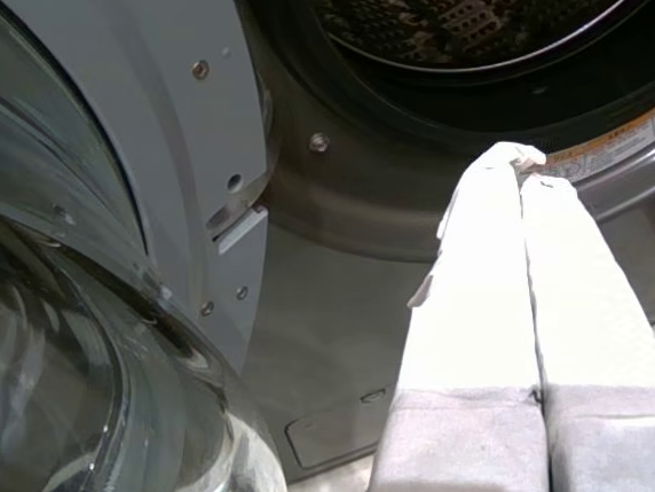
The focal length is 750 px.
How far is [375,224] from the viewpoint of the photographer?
0.524 m

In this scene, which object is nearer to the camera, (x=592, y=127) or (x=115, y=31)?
(x=115, y=31)

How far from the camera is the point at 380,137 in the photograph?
0.498m

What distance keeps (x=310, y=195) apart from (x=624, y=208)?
0.282 metres

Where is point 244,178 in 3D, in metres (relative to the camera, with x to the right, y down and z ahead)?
(-0.037, -0.032, 0.352)

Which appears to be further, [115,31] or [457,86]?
[457,86]

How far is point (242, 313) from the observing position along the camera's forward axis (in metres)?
0.406

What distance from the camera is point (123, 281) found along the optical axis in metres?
0.316

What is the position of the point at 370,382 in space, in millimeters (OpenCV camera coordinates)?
(40, 122, 679)

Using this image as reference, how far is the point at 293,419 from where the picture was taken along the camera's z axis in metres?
0.691

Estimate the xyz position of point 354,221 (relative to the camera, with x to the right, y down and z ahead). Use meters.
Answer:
(0.020, -0.017, 0.513)

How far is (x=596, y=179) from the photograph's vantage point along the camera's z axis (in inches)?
23.12

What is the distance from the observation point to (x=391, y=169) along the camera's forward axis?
517 millimetres

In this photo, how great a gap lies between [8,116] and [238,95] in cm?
8.8

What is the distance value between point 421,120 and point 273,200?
0.118 m

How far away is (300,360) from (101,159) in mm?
356

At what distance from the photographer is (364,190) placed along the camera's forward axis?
0.514 m

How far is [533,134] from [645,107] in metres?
0.109

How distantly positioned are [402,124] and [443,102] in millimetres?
67

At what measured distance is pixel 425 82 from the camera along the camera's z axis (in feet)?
1.835
